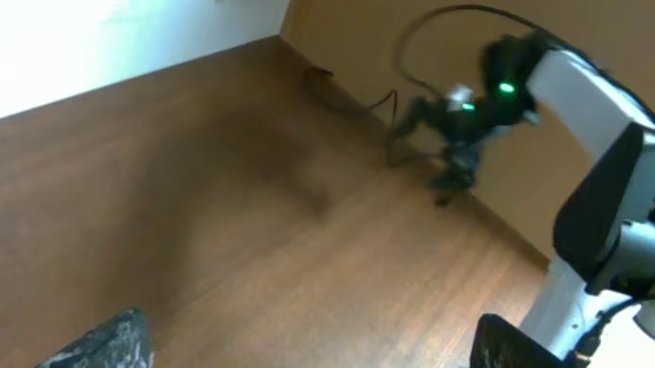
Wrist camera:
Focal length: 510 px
Query: From the camera, how far is the surface at 492,13? (in millimetres) No need to be exact.
Result: 875 mm
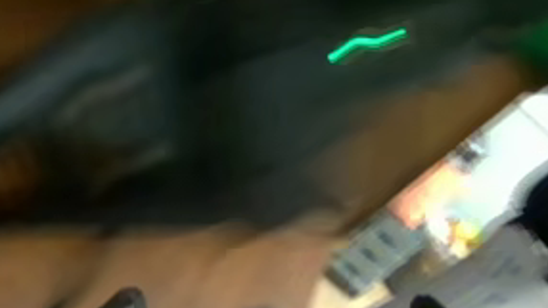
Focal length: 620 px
Query: From the camera, how far is the surface at 219,176? (in millimetres) No need to be exact.
Result: 173 mm
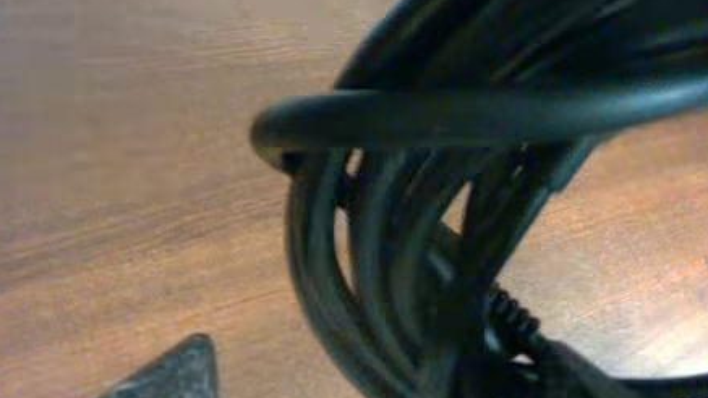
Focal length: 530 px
Query: From the camera, how far is the surface at 441,167? (in millimetres) No need to be exact.
Result: 80 mm
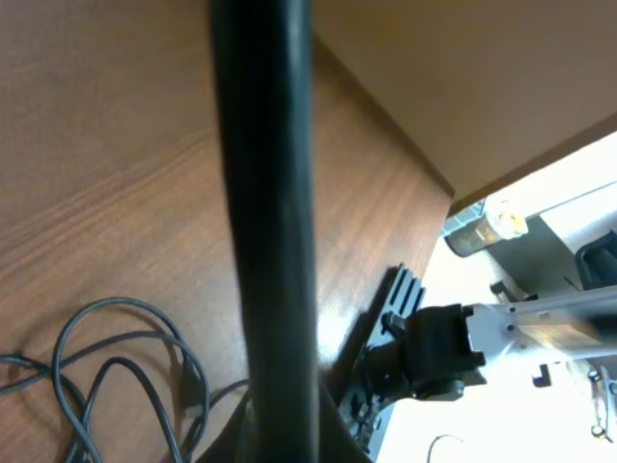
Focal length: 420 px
Query: From the camera, how far is the surface at 561,207? (in millimetres) No need to be exact.
Result: 2545 mm
